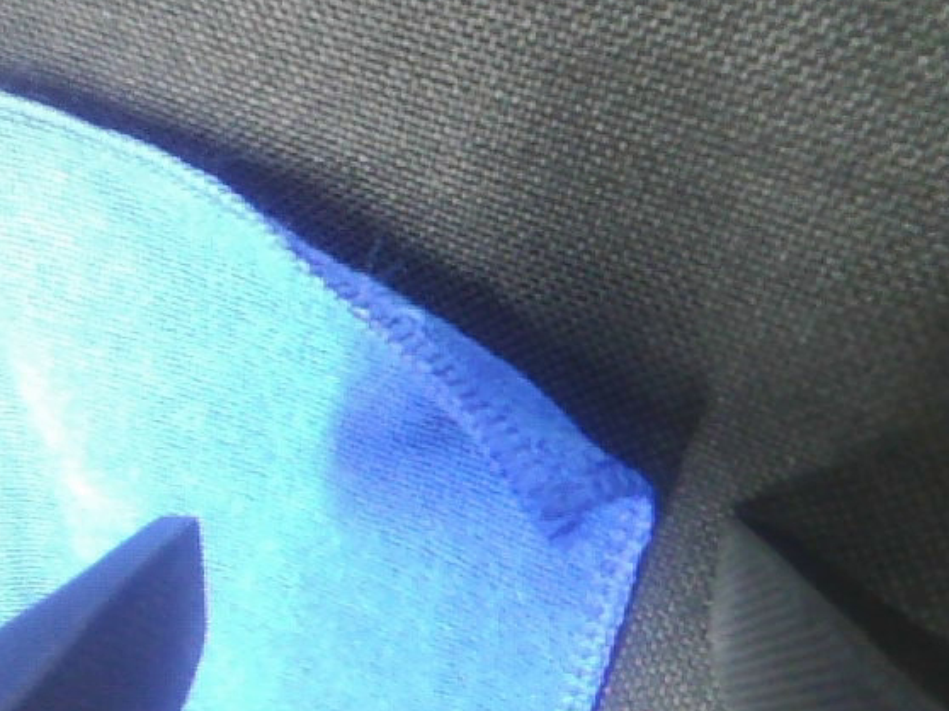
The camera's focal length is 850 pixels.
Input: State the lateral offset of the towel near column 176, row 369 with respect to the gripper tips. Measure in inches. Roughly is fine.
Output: From here, 2 in to the left.
